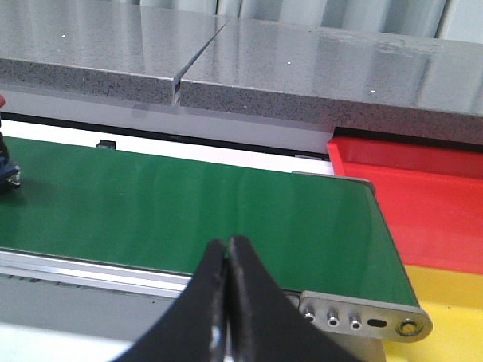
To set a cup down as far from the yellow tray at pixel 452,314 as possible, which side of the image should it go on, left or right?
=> Left.
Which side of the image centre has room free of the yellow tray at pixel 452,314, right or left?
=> Left.
